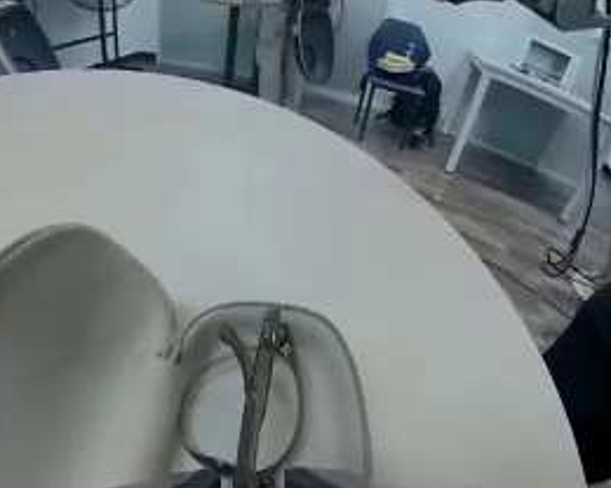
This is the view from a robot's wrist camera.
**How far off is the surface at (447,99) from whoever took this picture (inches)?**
about 114.5 inches

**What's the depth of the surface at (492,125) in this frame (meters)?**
about 2.924 meters

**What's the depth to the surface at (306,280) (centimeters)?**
about 22.2 centimeters

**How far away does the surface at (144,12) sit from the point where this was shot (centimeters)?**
about 313.2 centimeters

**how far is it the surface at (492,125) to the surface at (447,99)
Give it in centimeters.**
about 43.8 centimeters

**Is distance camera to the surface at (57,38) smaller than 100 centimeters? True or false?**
false

